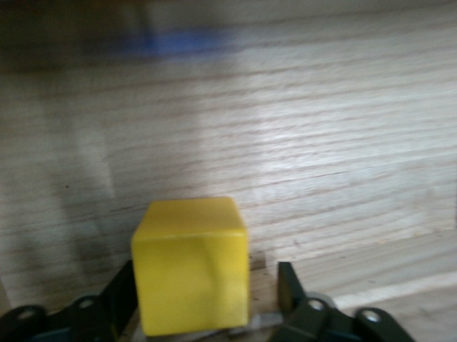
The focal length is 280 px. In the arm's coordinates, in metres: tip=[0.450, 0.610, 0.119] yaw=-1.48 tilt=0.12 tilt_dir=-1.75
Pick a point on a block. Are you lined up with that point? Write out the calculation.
Block: at (191, 264)
Spot straight below the gripper: (212, 272)
Gap right in the picture ≈ -0.011 m
Gap up in the picture ≈ 0.026 m
Picture right, in the arm's axes = (cos(yaw), sin(yaw)) = (cos(-1.48), sin(-1.48)) = (0.091, -0.996)
Picture up, in the arm's axes = (-sin(yaw), cos(yaw)) = (0.996, 0.091)
Move = gap right · picture right + gap up · picture up = -0.011 · (0.091, -0.996) + 0.026 · (0.996, 0.091) = (0.025, 0.013) m
Goal = tip + move = (0.450, 0.610) + (0.025, 0.013) = (0.475, 0.623) m
Distance to move = √(0.025² + 0.013²) = 0.028 m
Lined up (within 0.02 m)? 0.028 ≥ 0.02, so no
